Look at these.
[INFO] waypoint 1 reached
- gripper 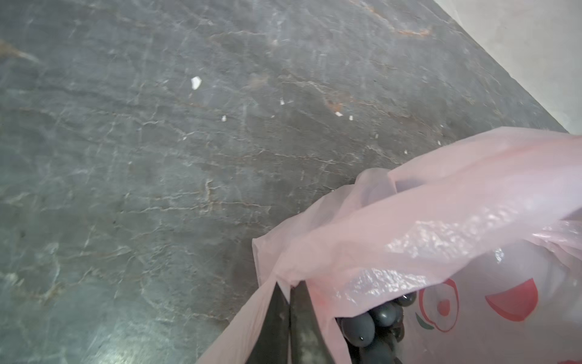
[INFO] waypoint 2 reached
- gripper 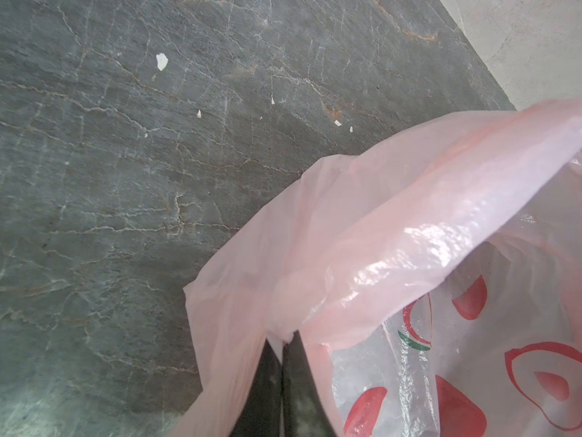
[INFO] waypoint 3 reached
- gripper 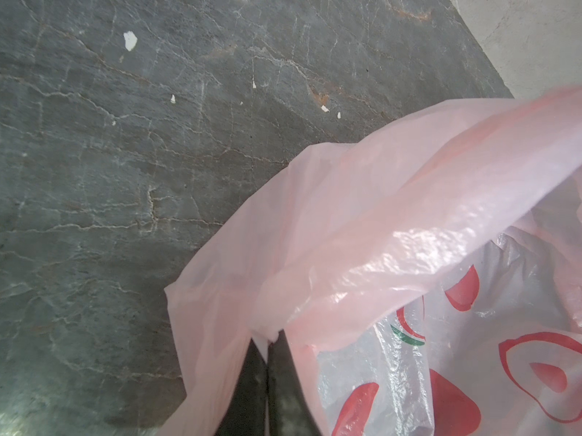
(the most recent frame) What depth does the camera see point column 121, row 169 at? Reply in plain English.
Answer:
Point column 121, row 169 appears at a camera distance of 111 mm.
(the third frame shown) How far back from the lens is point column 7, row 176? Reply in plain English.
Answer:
The depth at point column 7, row 176 is 89 mm.
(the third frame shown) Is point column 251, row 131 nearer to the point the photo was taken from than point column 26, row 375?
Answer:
no
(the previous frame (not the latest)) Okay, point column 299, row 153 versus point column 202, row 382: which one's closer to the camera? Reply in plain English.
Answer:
Of point column 299, row 153 and point column 202, row 382, the lower depth value goes to point column 202, row 382.
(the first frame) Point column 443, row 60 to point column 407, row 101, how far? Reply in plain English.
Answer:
The direct distance between point column 443, row 60 and point column 407, row 101 works out to 114 mm.
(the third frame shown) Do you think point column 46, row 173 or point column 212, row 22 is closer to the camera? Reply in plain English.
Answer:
Out of point column 46, row 173 and point column 212, row 22, closest to the camera is point column 46, row 173.
